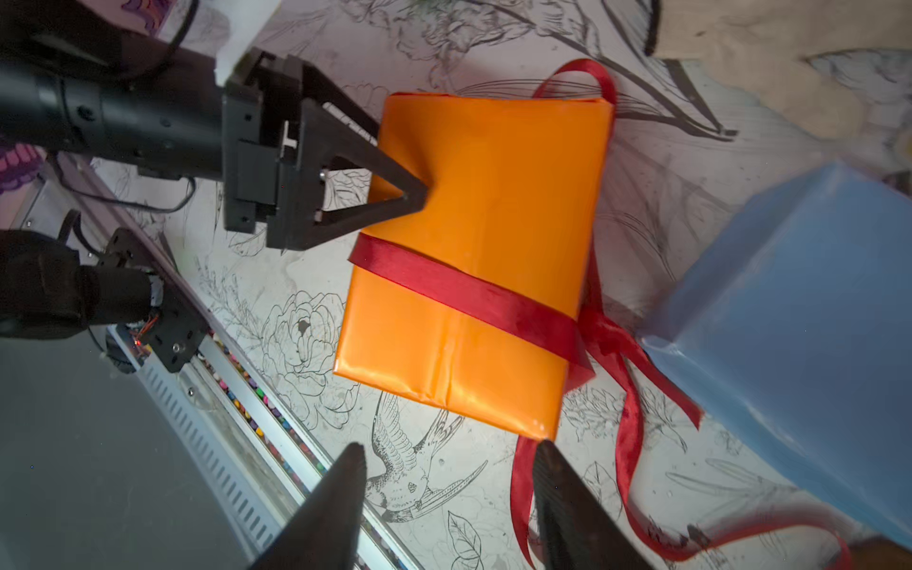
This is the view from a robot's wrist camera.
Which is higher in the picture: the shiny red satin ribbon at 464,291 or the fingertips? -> the shiny red satin ribbon at 464,291
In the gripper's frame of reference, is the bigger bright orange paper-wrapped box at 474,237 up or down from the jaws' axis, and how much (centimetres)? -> 2.6 centimetres up
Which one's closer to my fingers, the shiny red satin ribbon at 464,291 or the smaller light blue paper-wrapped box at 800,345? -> the shiny red satin ribbon
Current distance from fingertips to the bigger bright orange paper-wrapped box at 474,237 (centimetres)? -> ~11.6 centimetres
